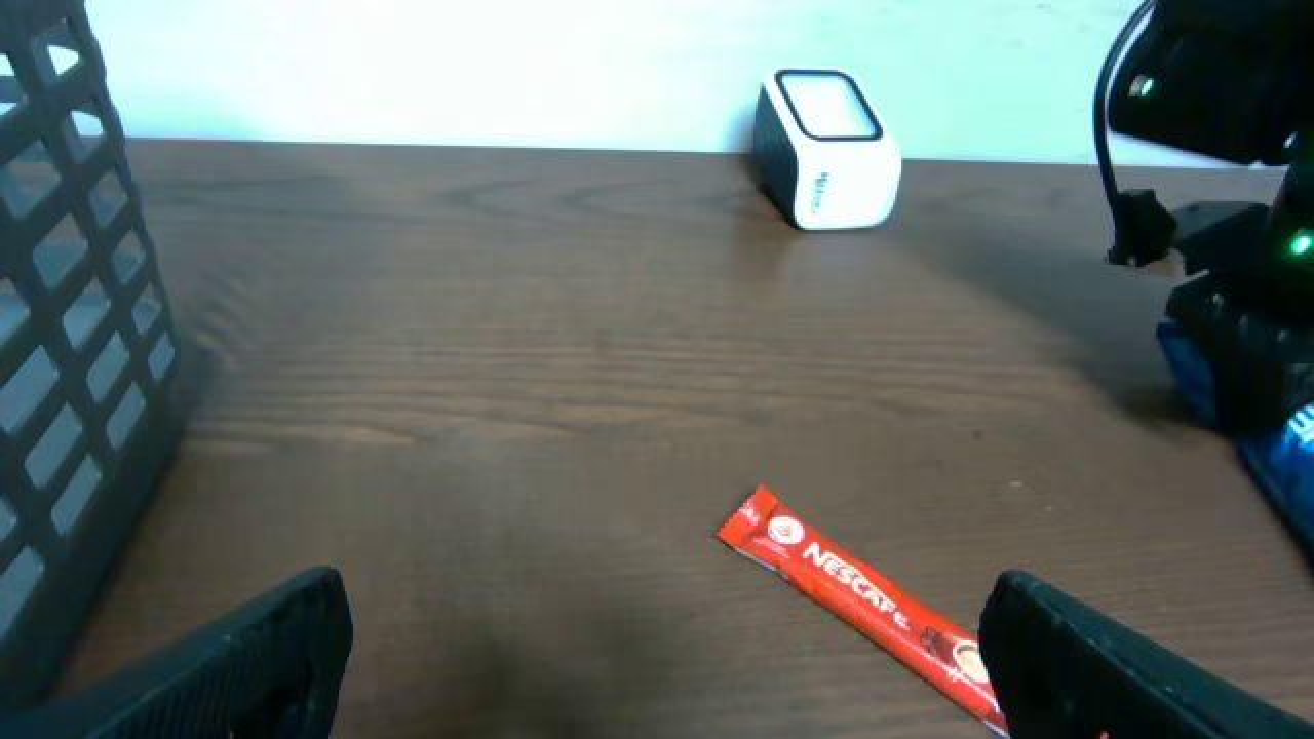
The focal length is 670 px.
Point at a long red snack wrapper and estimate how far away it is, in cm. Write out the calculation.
Pixel: (764, 532)
Edge pixels: (862, 634), (896, 587)
Size in pixels = sqrt((896 - 862)**2 + (634 - 587)**2) = 58 px
Real size ~ 2.4 cm
Distance from the camera = focal length * real size / size in pixels = 670 * 2.4 / 58 = 27.7 cm
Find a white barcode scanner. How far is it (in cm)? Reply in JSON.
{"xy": [828, 157], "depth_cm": 48.2}
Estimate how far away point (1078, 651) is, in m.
0.074
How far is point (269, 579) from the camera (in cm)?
25.2
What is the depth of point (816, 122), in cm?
49.9
